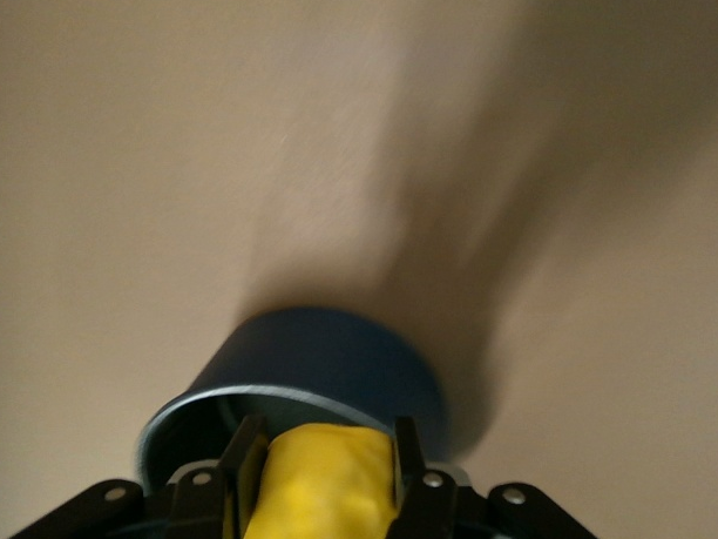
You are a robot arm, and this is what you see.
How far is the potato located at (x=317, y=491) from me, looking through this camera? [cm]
Roughly 12.1cm.
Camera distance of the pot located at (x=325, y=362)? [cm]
Roughly 22.1cm.
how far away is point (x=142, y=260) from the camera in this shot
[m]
Roughly 0.284m.
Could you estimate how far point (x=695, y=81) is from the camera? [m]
Roughly 0.189m.
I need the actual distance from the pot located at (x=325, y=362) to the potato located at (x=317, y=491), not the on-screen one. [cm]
Roughly 10.1cm.
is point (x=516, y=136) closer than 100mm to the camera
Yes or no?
No.
